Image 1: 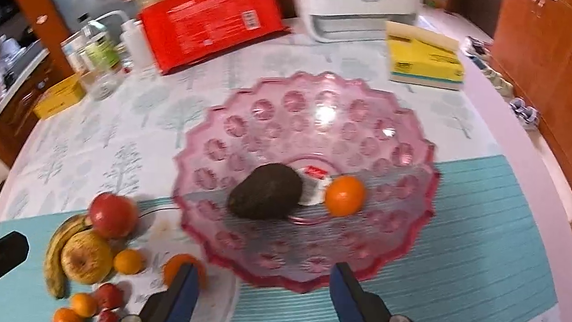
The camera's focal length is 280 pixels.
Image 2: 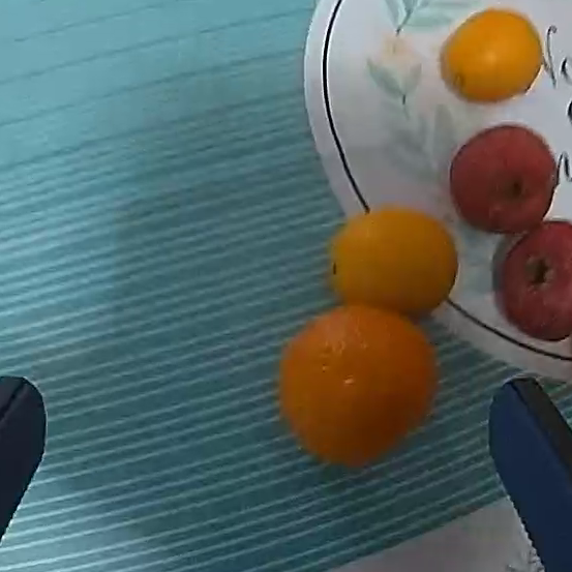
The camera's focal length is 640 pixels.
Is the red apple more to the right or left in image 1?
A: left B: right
A
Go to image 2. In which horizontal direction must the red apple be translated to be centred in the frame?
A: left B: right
A
